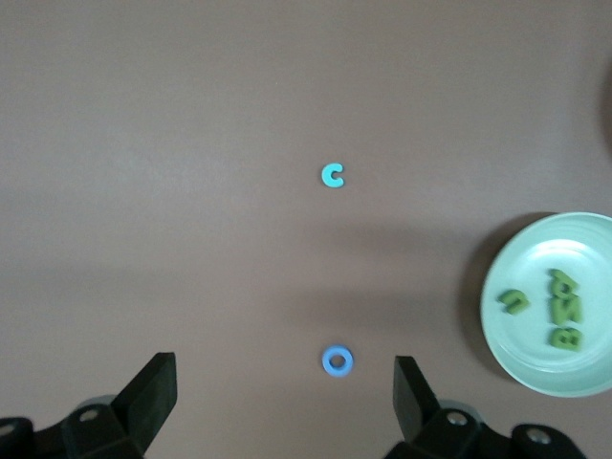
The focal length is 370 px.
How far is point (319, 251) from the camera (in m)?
0.398
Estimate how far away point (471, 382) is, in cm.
41.6
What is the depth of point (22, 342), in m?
0.394
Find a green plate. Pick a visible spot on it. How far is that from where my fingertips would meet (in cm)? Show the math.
Where the fingertips would meet: at (285, 373), depth ≈ 16.4 cm
Green plate: at (570, 243), depth ≈ 40.2 cm
Forward = object depth - fingertip depth = 40.2 - 16.4 = 23.8 cm
Right of the fingertips ≈ 29.6 cm
Down from the fingertips ≈ -5.2 cm
Total distance = √(forward² + right² + down²) = √(23.8² + 29.6² + (-5.2)²) = 38.3 cm
